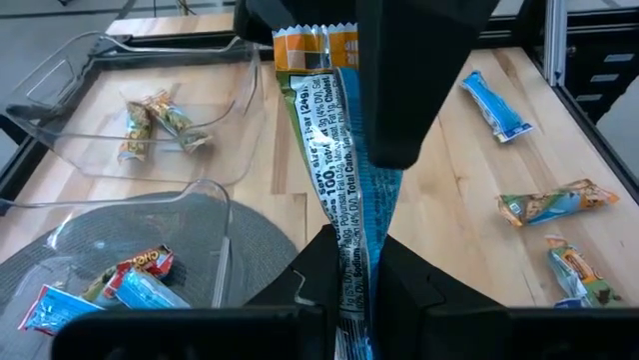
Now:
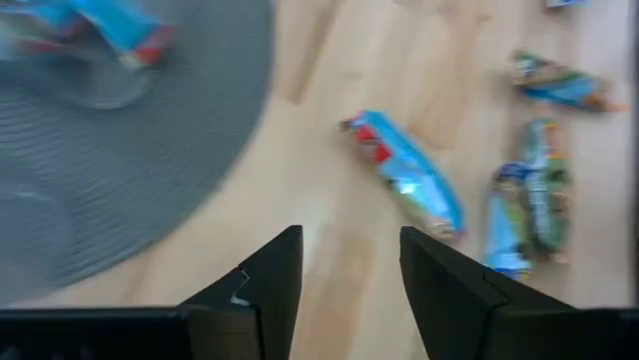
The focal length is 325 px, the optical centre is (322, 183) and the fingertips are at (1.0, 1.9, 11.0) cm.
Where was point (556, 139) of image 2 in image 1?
[580, 265]
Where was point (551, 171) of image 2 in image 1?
[597, 293]
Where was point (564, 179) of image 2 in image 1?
[615, 297]
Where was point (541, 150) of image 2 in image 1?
[575, 275]
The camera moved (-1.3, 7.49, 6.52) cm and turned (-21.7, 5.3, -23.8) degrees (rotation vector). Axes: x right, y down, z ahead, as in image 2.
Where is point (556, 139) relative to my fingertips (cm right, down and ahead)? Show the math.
Match in image 1: (580, 265)
Lens distortion: small
Corrected for the turn = (580, 265) rotated by (21.7, -5.3, 23.8) degrees = (495, 221)
Parallax in y = 221 − 139 = 82 px
Pixels from centre = 221 − 183 = 38 px
Depth = (focal length × move down − pixels from centre × move ahead) / parallax = (325 × 7.49 − 38 × 6.52) / 82 = (2434.25 − 247.76) / 82 = 2186.49 / 82 = 26.7 cm
Right of the camera ≈ 19.6 cm
Down from the camera ≈ -3.6 cm
Offset = (right, down, depth) − fingertips = (19.6, -3.6, 26.7) − (1.0, 1.9, 11.0) = (18.6, -5.5, 15.7) cm
Between the fingers? no
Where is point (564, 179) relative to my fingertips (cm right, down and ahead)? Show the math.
Match in image 1: (615, 297)
Lens distortion: small
Corrected for the turn = (615, 297) rotated by (21.7, -5.3, 23.8) degrees = (504, 253)
Parallax in y = 253 − 179 = 74 px
Pixels from centre = 253 − 183 = 70 px
Depth = (focal length × move down − pixels from centre × move ahead) / parallax = (325 × 7.49 − 70 × 6.52) / 74 = (2434.25 − 456.4) / 74 = 1977.85 / 74 = 26.7 cm
Right of the camera ≈ 20.3 cm
Down from the camera ≈ -0.3 cm
Offset = (right, down, depth) − fingertips = (20.3, -0.3, 26.7) − (1.0, 1.9, 11.0) = (19.3, -2.2, 15.7) cm
Between the fingers? no
